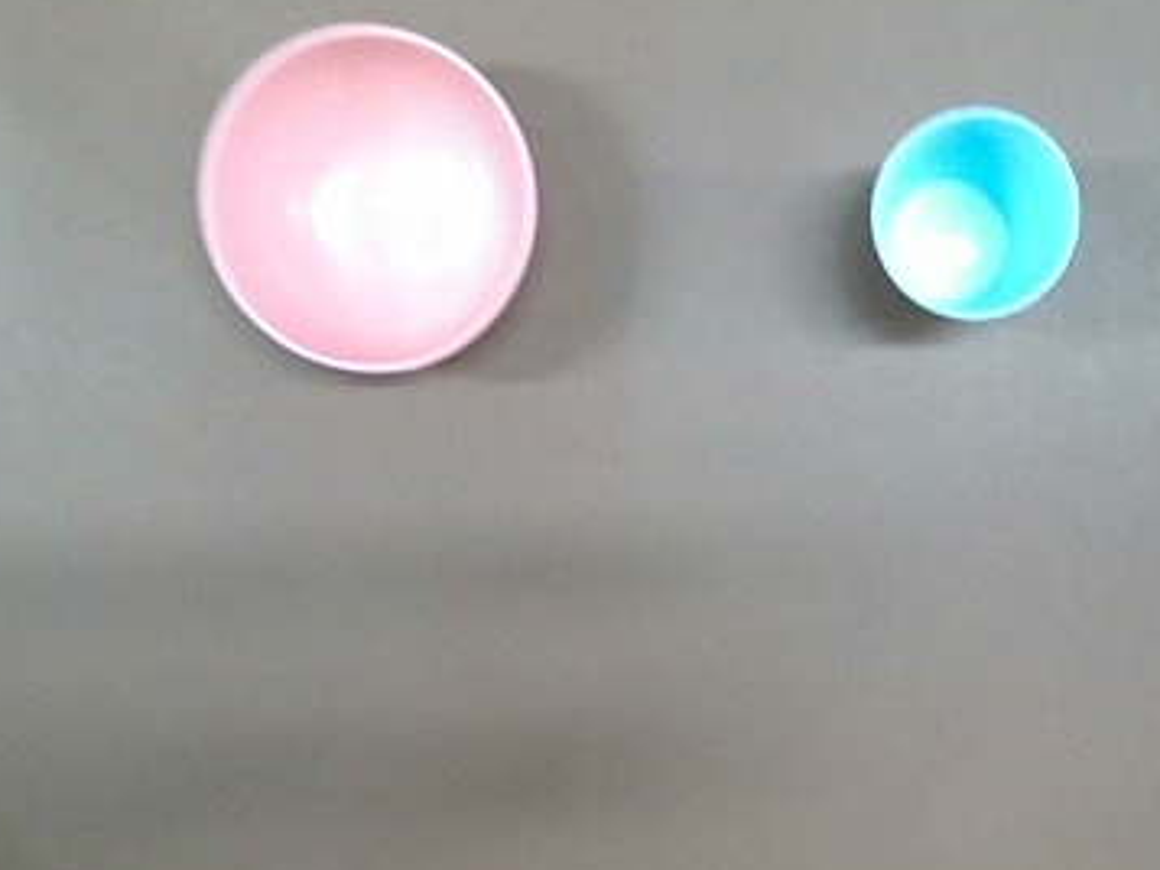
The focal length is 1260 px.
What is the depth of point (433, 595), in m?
0.575
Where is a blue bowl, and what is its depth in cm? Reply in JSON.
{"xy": [976, 196], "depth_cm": 52.9}
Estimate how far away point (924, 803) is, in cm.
58.1
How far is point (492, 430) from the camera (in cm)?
56.4
